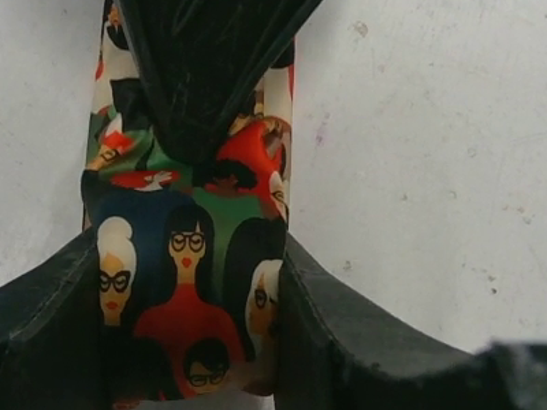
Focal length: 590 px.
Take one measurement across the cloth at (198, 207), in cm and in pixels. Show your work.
True span ≈ 4.7 cm
Edges: (84, 201), (287, 212)
Span in pixels = √((287 - 84)² + (212 - 201)²) = 203 px
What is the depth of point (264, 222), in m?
0.131
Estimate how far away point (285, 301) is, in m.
0.094
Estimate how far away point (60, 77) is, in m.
0.174
